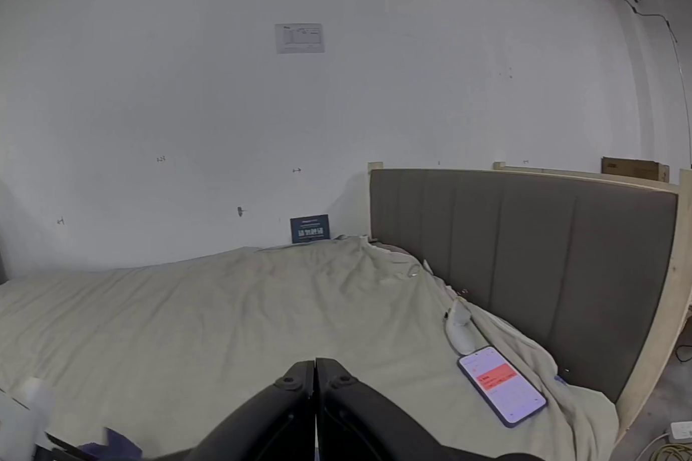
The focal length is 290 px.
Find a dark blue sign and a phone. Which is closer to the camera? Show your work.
Dark blue sign: at (305, 228), depth: about 131.3 cm
Phone: at (506, 389), depth: about 33.1 cm
Comparison: 33.1 < 131.3
Closer: phone
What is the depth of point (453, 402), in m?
0.345
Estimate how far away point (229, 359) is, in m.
0.489
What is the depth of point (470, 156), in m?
1.401
